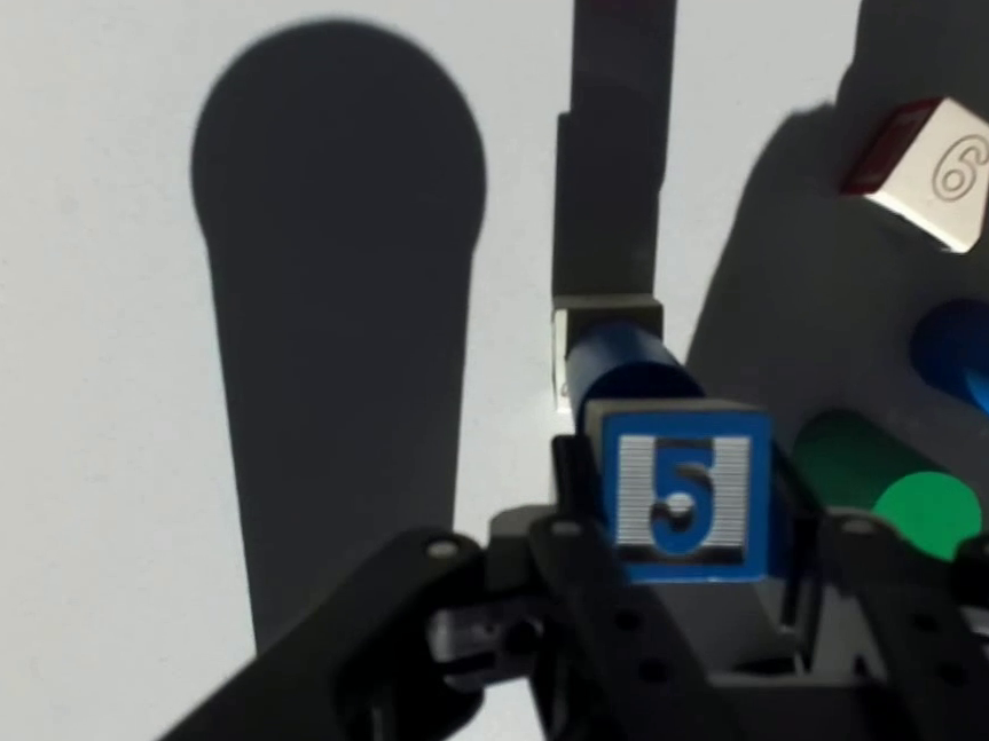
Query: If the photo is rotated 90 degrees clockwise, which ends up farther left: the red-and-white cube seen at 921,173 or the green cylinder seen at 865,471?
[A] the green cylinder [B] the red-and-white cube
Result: [A] the green cylinder
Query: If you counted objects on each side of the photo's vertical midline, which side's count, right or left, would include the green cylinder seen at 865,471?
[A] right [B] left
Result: [A] right
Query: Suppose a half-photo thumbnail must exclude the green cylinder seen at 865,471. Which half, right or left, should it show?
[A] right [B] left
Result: [B] left
